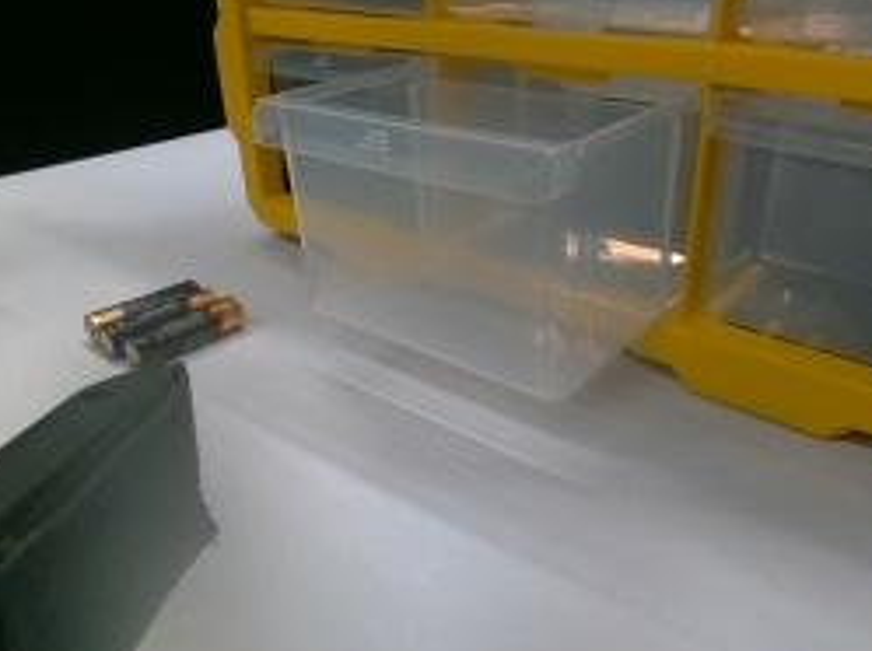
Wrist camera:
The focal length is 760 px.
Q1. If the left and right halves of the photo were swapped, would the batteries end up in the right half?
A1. Yes.

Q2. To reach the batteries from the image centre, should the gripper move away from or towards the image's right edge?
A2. Away from.

